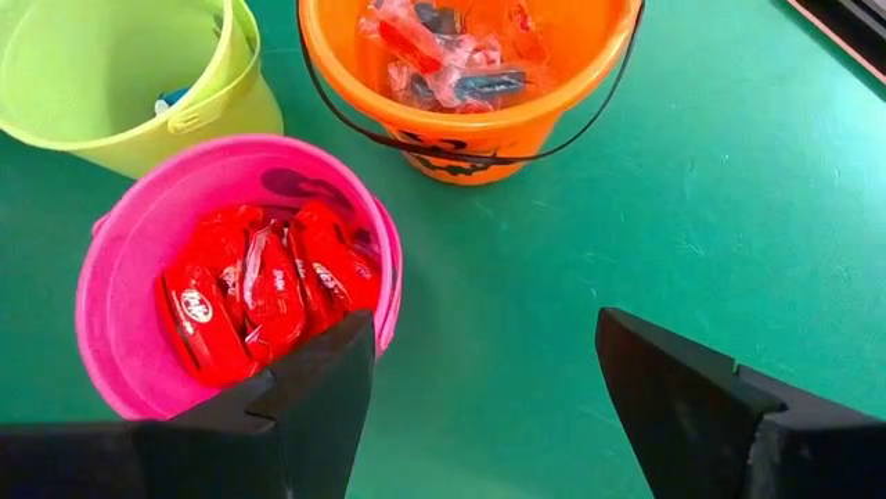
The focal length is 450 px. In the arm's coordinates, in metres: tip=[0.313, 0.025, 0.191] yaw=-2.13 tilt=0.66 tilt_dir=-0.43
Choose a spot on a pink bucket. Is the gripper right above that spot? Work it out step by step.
Pink bucket: pixel (266, 171)
Going straight down, the gripper lands at: (497, 366)
Error right in the image ≈ -0.125 m
Error up in the image ≈ 0.099 m
Image right, in the arm's axes = (cos(yaw), sin(yaw)) = (cos(-2.13), sin(-2.13)) = (-0.531, -0.848)
Image up, in the arm's axes = (-sin(yaw), cos(yaw)) = (0.848, -0.531)
Move = error right × image right + error up × image up = -0.125 × (-0.531, -0.848) + 0.099 × (0.848, -0.531) = (0.150, 0.053) m
New position = tip + move = (0.313, 0.025) + (0.150, 0.053) = (0.463, 0.078) m
Distance to move = √(0.150² + 0.053²) = 0.159 m
Lined up (within 0.02 m)? 0.159 ≥ 0.02, so no
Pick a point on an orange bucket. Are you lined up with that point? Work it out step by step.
Orange bucket: pixel (515, 129)
Going straight down, the gripper lands at: (497, 366)
Error right in the image ≈ 0.011 m
Error up in the image ≈ 0.099 m
Image right, in the arm's axes = (cos(yaw), sin(yaw)) = (cos(-2.13), sin(-2.13)) = (-0.531, -0.848)
Image up, in the arm's axes = (-sin(yaw), cos(yaw)) = (0.848, -0.531)
Move = error right × image right + error up × image up = 0.011 × (-0.531, -0.848) + 0.099 × (0.848, -0.531) = (0.078, -0.062) m
New position = tip + move = (0.313, 0.025) + (0.078, -0.062) = (0.391, -0.037) m
Distance to move = √(0.078² + (-0.062)²) = 0.100 m
Lined up (within 0.02 m)? 0.100 ≥ 0.02, so no
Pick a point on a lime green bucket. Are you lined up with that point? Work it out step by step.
Lime green bucket: pixel (97, 54)
Going straight down, the gripper lands at: (497, 366)
Error right in the image ≈ -0.273 m
Error up in the image ≈ 0.206 m
Image right, in the arm's axes = (cos(yaw), sin(yaw)) = (cos(-2.13), sin(-2.13)) = (-0.531, -0.848)
Image up, in the arm's axes = (-sin(yaw), cos(yaw)) = (0.848, -0.531)
Move = error right × image right + error up × image up = -0.273 × (-0.531, -0.848) + 0.206 × (0.848, -0.531) = (0.320, 0.122) m
New position = tip + move = (0.313, 0.025) + (0.320, 0.122) = (0.633, 0.147) m
Distance to move = √(0.320² + 0.122²) = 0.342 m
Lined up (within 0.02 m)? 0.342 ≥ 0.02, so no
